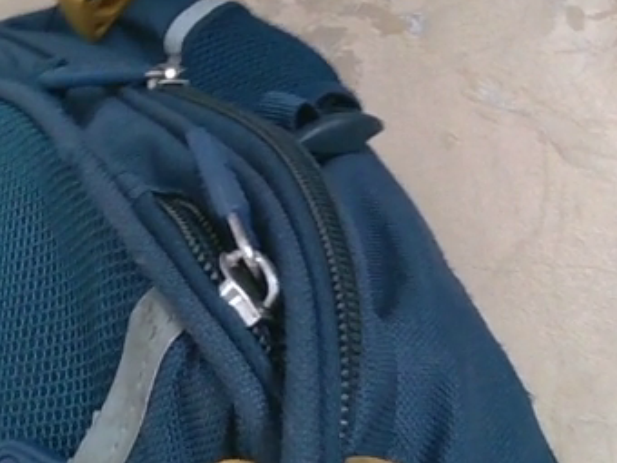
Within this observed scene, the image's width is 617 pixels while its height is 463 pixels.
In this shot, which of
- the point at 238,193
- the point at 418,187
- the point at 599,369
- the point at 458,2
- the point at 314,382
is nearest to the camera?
the point at 314,382

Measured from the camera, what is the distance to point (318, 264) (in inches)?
3.92

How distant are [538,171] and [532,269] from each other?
0.159 feet

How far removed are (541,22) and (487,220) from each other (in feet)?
0.40

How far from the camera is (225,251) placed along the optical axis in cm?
10.9

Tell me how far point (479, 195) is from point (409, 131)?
4.9cm

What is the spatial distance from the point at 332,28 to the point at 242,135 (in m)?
0.27

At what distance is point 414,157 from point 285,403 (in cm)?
23.6

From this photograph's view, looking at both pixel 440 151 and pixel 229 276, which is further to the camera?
pixel 440 151

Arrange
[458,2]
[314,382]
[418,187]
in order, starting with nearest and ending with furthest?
[314,382] → [418,187] → [458,2]

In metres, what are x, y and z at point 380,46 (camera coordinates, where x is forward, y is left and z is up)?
(0.359, -0.036, 0.094)

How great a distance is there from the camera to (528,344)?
0.25 meters

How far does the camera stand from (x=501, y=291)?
263 mm

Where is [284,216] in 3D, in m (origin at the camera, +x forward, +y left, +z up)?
(0.108, 0.004, 0.002)

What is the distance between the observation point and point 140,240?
113 mm

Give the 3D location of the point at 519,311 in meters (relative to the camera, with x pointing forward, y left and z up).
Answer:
(0.257, -0.076, -0.029)

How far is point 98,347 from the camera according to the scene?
12.5 cm

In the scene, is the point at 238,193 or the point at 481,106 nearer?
the point at 238,193

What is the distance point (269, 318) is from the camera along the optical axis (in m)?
0.10

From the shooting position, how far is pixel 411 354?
0.11 m

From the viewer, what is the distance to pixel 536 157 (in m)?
0.30

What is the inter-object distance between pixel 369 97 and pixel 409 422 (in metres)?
0.25

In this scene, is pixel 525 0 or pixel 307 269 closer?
pixel 307 269
